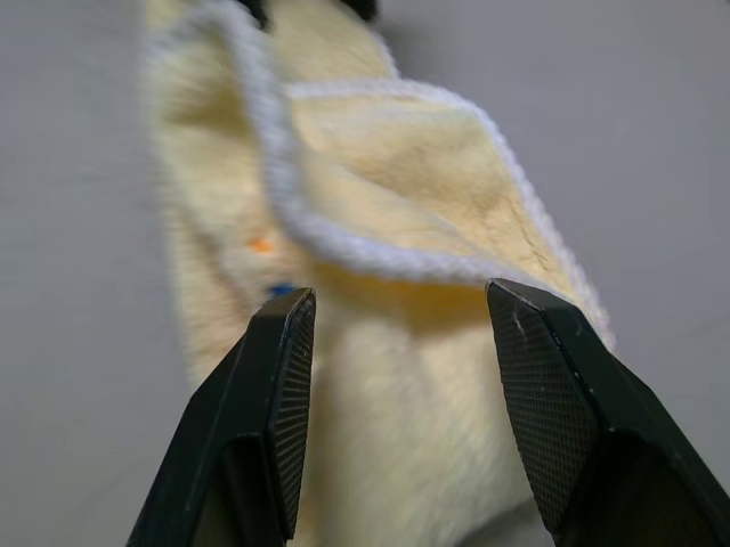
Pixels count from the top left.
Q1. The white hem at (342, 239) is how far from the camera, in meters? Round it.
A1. 0.10 m

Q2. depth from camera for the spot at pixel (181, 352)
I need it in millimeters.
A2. 133 mm

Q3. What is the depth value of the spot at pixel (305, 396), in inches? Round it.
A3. 3 in

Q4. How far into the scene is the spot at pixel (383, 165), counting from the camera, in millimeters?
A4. 151 mm

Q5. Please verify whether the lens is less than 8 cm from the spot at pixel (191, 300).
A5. nope

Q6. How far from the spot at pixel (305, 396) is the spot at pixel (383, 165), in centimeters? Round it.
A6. 9 cm

